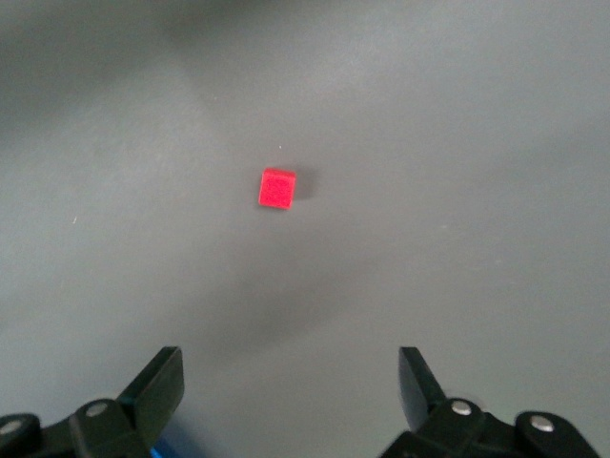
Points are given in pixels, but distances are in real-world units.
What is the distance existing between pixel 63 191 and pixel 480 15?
50.7cm

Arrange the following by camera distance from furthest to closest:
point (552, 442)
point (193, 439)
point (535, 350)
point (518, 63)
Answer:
1. point (193, 439)
2. point (535, 350)
3. point (518, 63)
4. point (552, 442)

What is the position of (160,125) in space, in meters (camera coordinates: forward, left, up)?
(0.414, 0.165, 0.118)

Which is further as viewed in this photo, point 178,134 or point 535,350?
point 535,350

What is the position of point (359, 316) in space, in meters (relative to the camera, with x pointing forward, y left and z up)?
(0.482, -0.068, -0.112)

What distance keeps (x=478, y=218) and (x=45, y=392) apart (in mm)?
631

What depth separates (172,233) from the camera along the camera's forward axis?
1.476ft

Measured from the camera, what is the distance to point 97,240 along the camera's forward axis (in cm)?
45.3

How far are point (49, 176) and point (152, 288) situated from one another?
0.18 m

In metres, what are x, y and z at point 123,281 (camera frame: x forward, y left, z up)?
(0.468, 0.235, -0.066)

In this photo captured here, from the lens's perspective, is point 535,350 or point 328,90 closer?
point 328,90

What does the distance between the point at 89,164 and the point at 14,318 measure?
0.790 feet

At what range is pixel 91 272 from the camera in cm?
46.5

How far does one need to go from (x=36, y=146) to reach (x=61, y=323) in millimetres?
231

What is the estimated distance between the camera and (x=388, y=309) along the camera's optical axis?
1.572 ft

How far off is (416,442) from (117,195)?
441mm

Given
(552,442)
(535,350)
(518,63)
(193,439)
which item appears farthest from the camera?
(193,439)

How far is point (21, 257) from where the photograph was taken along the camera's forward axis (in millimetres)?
459

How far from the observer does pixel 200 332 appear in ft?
1.60

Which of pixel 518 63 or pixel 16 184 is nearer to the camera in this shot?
pixel 518 63

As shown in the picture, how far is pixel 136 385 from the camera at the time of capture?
12.0cm

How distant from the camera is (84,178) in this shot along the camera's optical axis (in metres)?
0.43

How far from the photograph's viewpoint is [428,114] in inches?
16.15
